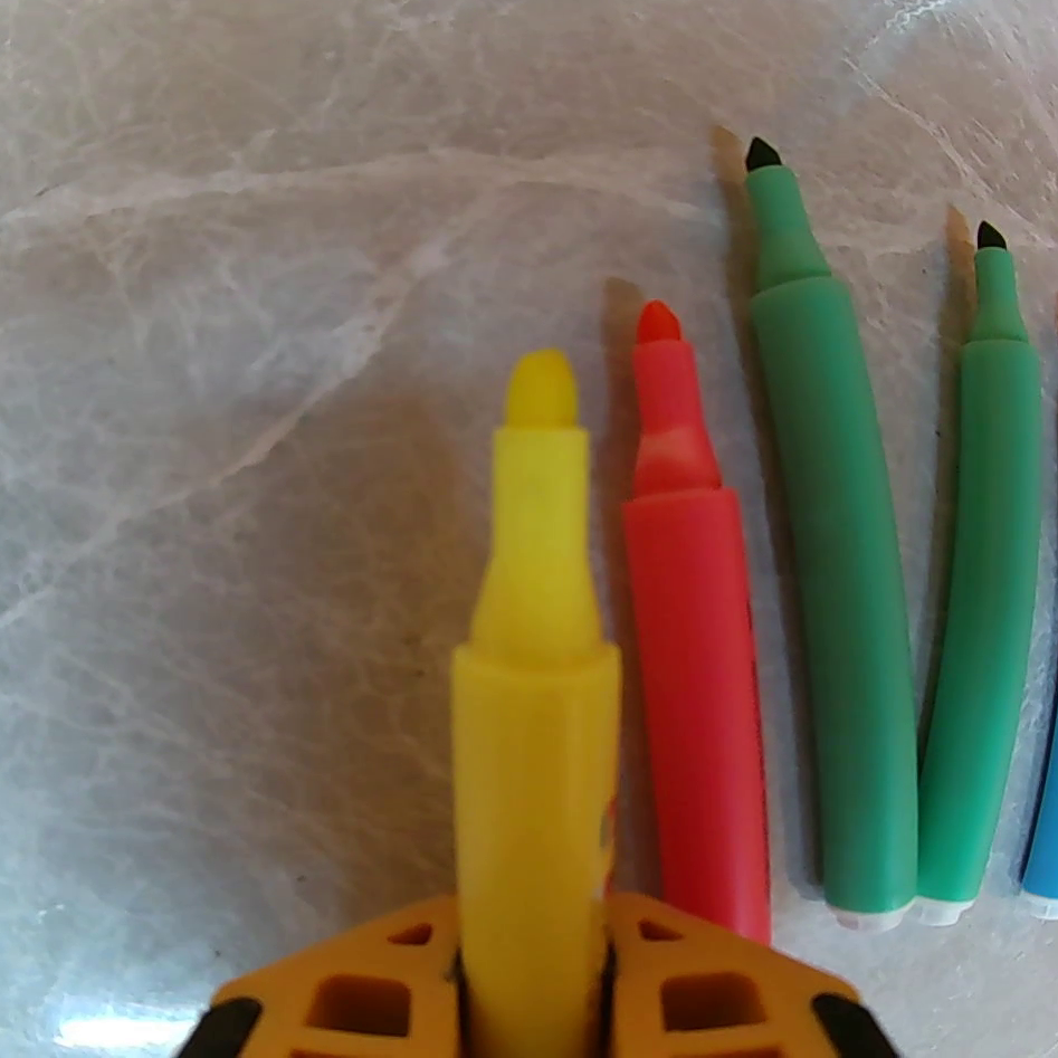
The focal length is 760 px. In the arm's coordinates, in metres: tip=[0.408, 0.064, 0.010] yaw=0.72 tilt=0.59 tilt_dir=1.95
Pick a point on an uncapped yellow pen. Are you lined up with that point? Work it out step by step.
Uncapped yellow pen: pixel (531, 629)
Going straight down, the gripper lands at: (535, 904)
Offset right in the picture ≈ -0.007 m
Offset up in the picture ≈ 0.038 m
Picture right, in the arm's axes = (cos(yaw), sin(yaw)) = (cos(0.72), sin(0.72)) = (0.752, 0.659)
Picture up, in the arm's axes = (-sin(yaw), cos(yaw)) = (-0.659, 0.752)
Move = offset right · picture right + offset up · picture up = -0.007 · (0.752, 0.659) + 0.038 · (-0.659, 0.752) = (-0.030, 0.024) m
Target = tip + move = (0.408, 0.064) + (-0.030, 0.024) = (0.378, 0.088) m
Length of the move = √((-0.030)² + 0.024²) = 0.038 m
Lined up (within 0.02 m)? 0.038 ≥ 0.02, so no
